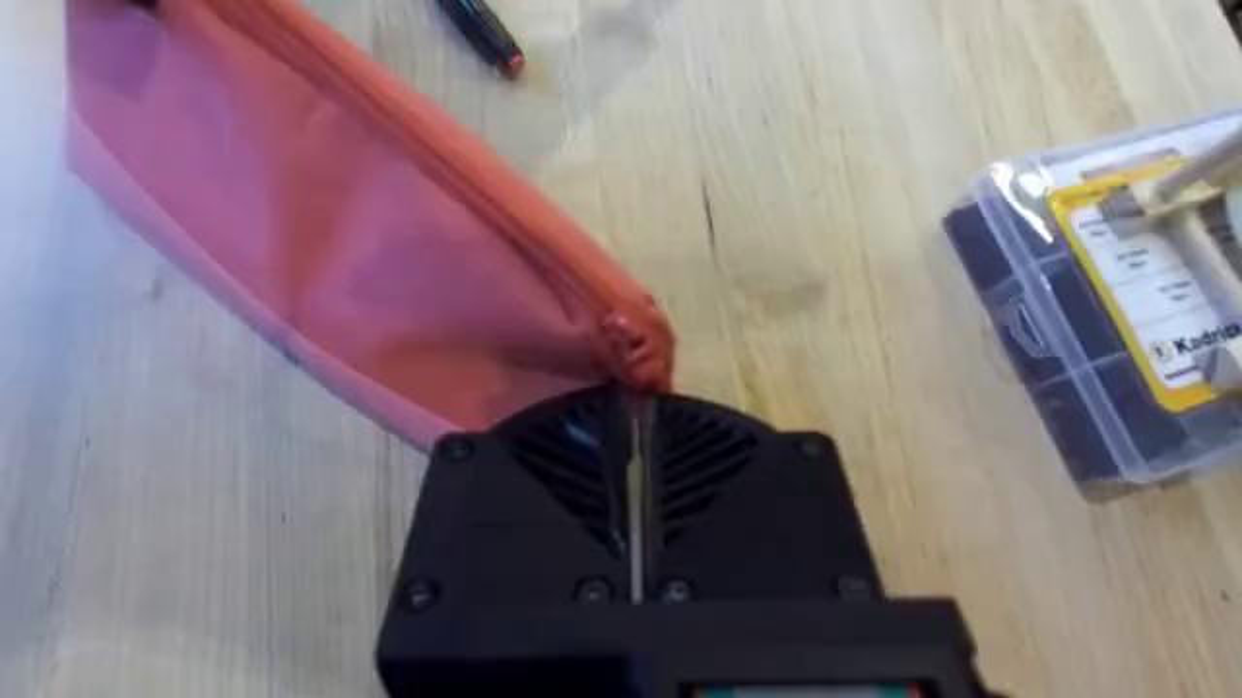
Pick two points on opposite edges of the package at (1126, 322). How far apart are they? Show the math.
Actual size ≈ 13.6 cm
Endpoints: (1088, 149), (1161, 478)
Size in pixels = √((1161 - 1088)² + (478 - 149)²) = 337 px
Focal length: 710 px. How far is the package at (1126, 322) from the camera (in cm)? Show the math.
Depth = focal length × actual size / size in pixels = 710 × 13.6 / 337 = 28.7 cm
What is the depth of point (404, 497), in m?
0.245
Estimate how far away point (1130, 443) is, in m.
0.258
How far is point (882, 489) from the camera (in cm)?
27.1
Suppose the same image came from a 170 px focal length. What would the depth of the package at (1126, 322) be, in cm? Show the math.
Depth = focal length × actual size / size in pixels = 170 × 13.6 / 337 = 6.9 cm
